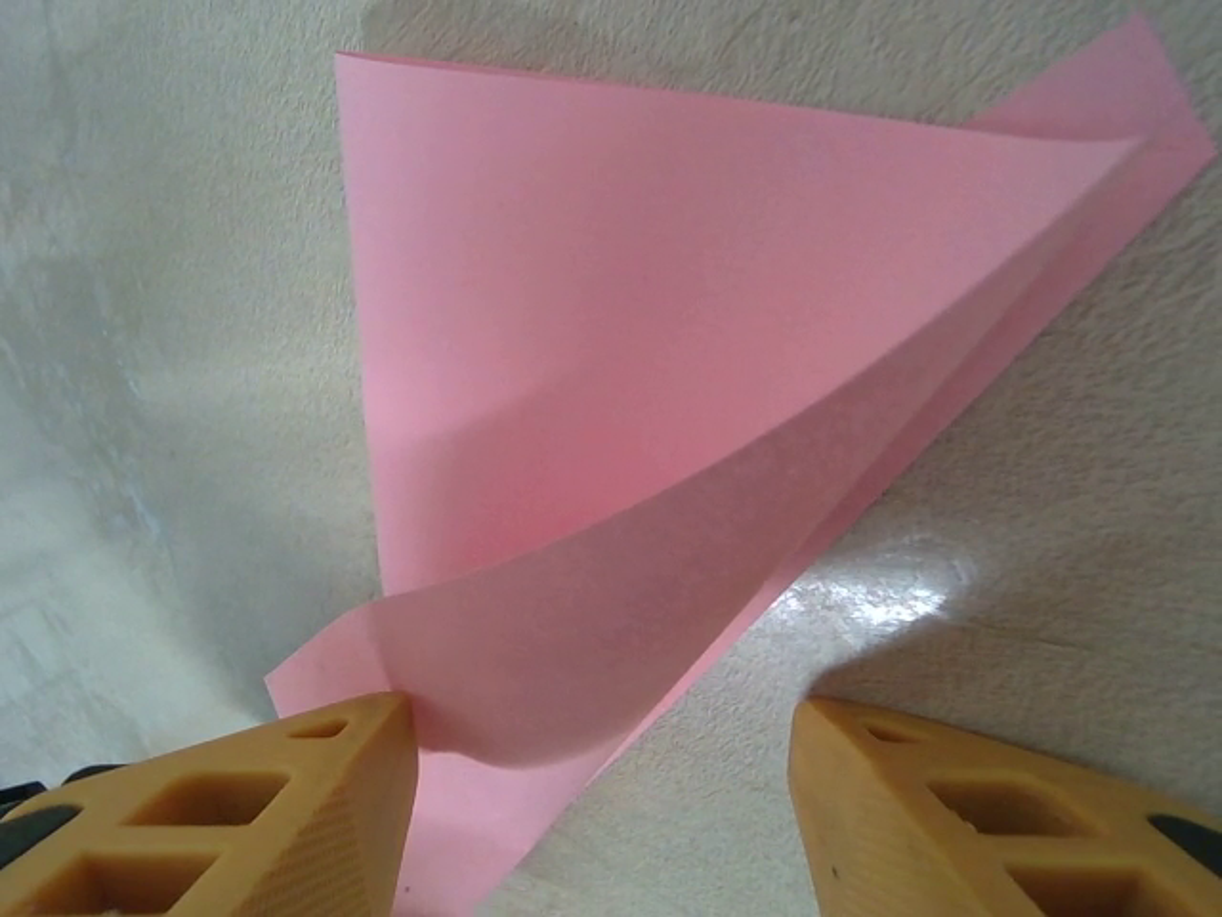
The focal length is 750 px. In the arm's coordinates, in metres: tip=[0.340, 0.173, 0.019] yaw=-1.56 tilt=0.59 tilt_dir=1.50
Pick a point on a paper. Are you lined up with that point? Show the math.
Paper: pixel (669, 323)
Spot straight below the gripper: (645, 688)
Gap right in the image ≈ 0.003 m
Gap up in the image ≈ 0.050 m
Image right, in the arm's axes = (cos(yaw), sin(yaw)) = (cos(-1.56), sin(-1.56)) = (0.011, -1.000)
Image up, in the arm's axes = (-sin(yaw), cos(yaw)) = (1.000, 0.011)
Move = gap right * image right + gap up * image up = 0.003 * (0.011, -1.000) + 0.050 * (1.000, 0.011) = (0.050, -0.002) m
New position = tip + move = (0.340, 0.173) + (0.050, -0.002) = (0.390, 0.171) m
Length of the move = sqrt(0.050^2 + (-0.002)^2) = 0.050 m
Lined up (within 0.02 m)? 0.050 >= 0.02, so no
